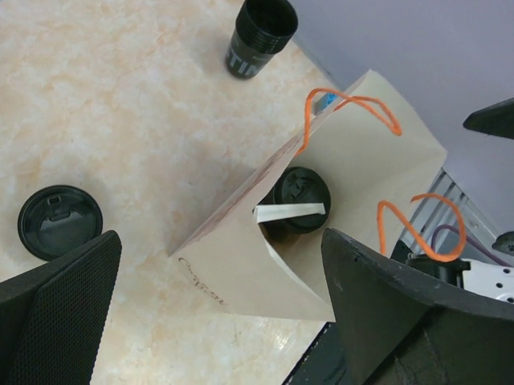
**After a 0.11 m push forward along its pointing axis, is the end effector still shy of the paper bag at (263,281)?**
No.

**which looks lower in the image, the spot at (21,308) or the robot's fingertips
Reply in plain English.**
In the image, the spot at (21,308) appears lower than the robot's fingertips.

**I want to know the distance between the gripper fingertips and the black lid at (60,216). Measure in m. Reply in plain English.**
The distance from the fingertips to the black lid at (60,216) is 0.329 m.

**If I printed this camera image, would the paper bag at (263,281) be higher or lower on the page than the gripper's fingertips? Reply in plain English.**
The paper bag at (263,281) is lower in the camera image.

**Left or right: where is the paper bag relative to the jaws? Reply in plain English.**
To center on the paper bag, the arm must translate right.

